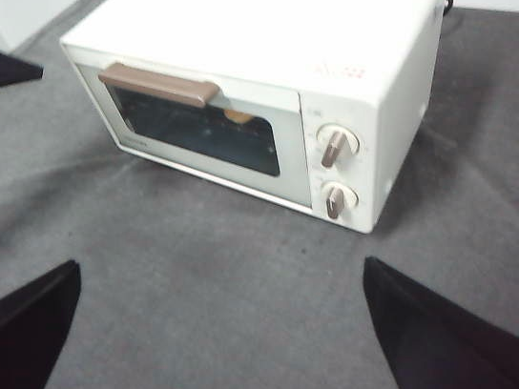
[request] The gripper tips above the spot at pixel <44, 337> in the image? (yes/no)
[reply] Yes
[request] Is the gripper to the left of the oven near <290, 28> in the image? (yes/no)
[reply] Yes
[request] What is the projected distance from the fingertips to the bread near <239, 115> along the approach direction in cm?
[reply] 31.2
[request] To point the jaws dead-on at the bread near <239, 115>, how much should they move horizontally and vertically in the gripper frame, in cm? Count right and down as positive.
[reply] (1.8, 3.2)
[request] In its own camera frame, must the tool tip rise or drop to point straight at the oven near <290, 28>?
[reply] up
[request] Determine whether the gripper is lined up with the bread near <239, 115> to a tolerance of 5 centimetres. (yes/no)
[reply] Yes
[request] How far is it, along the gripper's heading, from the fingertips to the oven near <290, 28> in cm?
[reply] 32.6
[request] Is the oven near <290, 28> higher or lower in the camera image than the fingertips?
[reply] Higher
